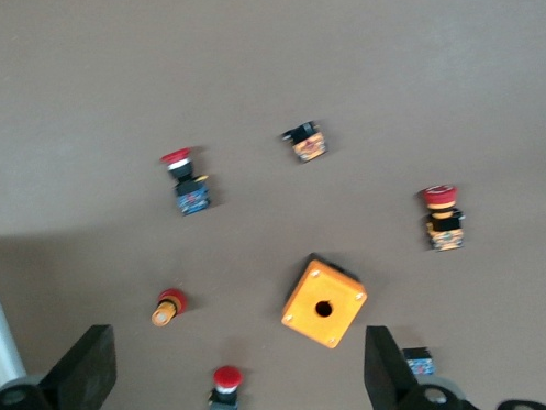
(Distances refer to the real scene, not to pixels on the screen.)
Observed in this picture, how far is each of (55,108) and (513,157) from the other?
22.47 inches

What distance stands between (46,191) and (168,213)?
0.165 meters

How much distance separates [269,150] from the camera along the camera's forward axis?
0.527 metres

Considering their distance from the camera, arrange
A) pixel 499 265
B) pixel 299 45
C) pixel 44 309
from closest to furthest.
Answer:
pixel 299 45 < pixel 499 265 < pixel 44 309

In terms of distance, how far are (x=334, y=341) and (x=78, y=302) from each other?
0.350 m

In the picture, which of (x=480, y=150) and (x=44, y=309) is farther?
(x=44, y=309)

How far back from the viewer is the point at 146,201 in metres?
0.551

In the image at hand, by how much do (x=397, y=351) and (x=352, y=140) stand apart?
41.0cm

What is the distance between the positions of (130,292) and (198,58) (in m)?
0.320

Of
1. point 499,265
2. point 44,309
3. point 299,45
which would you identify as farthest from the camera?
point 44,309

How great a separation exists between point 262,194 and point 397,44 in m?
0.241

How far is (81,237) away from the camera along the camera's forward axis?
56.7 centimetres

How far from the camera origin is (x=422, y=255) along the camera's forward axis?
54.1 cm

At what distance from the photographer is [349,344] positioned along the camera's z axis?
0.573 metres

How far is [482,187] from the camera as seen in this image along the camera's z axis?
519mm

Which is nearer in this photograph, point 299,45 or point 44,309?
point 299,45

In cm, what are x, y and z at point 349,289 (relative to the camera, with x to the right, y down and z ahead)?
(8.8, 9.7, 49.1)

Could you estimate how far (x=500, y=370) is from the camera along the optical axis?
56.6 centimetres

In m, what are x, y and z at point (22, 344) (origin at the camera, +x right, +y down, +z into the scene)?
(-0.355, 0.198, 0.606)

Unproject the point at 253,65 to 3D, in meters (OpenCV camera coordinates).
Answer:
(-0.024, -0.168, 0.508)

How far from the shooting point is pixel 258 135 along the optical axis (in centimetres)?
52.4

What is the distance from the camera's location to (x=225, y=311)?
575mm

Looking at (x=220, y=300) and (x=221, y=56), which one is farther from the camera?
(x=220, y=300)
